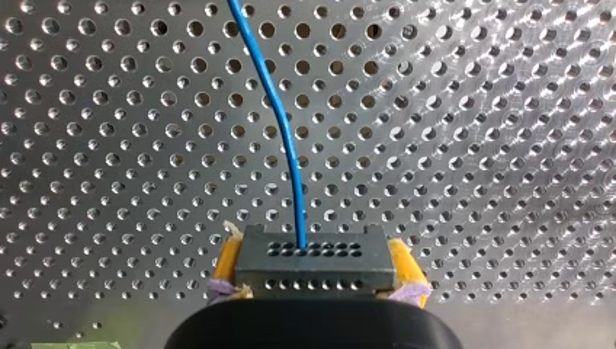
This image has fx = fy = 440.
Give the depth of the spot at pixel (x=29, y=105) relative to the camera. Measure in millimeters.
264 millimeters
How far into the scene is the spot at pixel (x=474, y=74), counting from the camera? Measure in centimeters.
26.2 centimeters
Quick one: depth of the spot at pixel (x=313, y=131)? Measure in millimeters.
274 millimeters
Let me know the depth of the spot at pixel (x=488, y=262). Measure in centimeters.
32.7 centimeters
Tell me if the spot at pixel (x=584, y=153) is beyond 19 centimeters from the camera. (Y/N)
Y
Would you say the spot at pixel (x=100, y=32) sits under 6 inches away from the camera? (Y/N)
N
